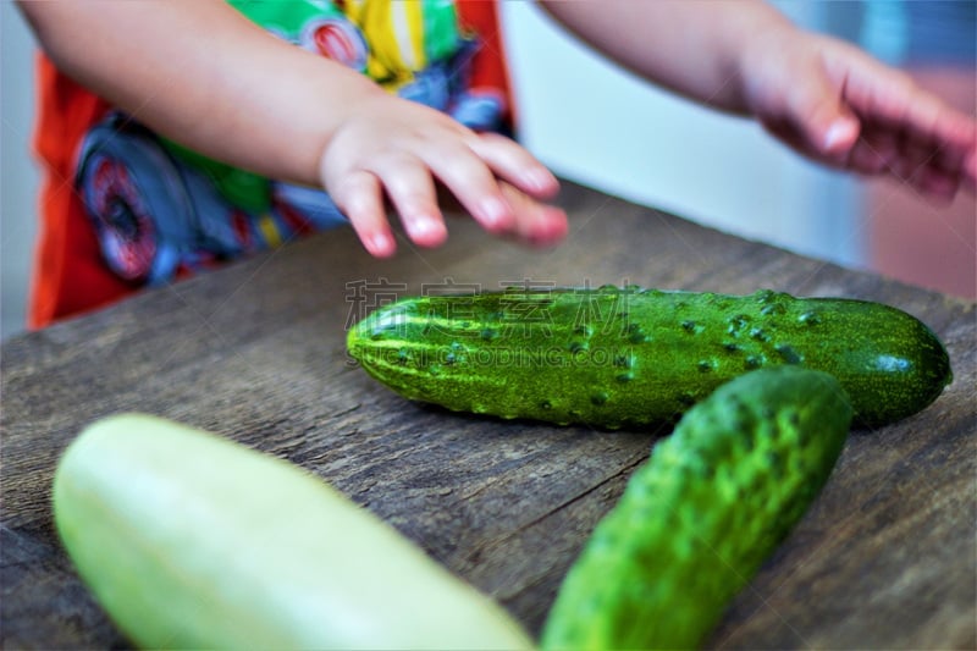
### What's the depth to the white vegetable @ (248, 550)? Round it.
About 31 cm.

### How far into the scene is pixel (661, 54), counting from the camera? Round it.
About 52 cm.

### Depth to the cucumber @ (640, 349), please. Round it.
About 39 cm.

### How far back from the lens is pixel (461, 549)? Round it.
About 36 cm.

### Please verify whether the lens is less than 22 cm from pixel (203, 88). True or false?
False.

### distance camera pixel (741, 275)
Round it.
About 48 cm.

